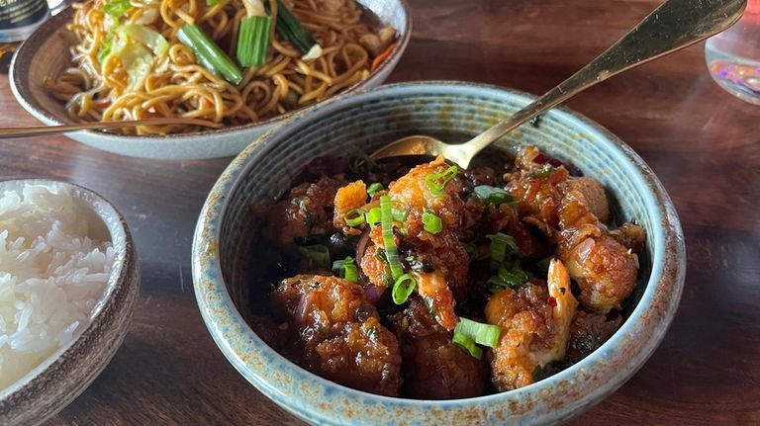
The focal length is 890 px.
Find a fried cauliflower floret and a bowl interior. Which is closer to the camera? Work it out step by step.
Fried cauliflower floret: pixel (530, 327), depth ≈ 28.7 cm
Bowl interior: pixel (407, 123), depth ≈ 37.5 cm
Comparison: 28.7 < 37.5
Closer to the camera: fried cauliflower floret
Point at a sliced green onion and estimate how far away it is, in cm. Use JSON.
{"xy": [390, 238], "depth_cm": 30.3}
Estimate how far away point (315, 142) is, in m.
0.363
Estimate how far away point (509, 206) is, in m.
0.330
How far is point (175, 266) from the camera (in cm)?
38.3
